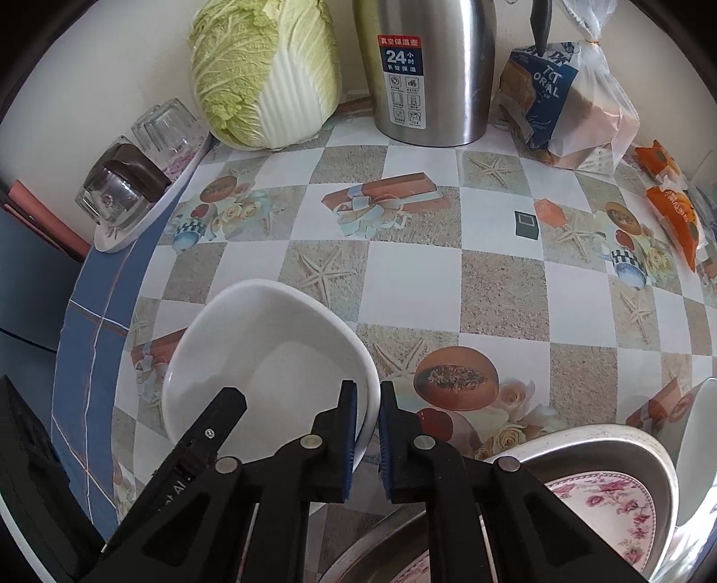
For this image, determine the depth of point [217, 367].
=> approx. 148 mm
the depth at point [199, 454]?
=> approx. 92 mm
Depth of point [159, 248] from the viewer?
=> approx. 242 mm
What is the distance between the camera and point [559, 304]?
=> approx. 159 mm
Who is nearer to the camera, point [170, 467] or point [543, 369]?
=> point [170, 467]
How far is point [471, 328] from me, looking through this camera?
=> approx. 166 mm
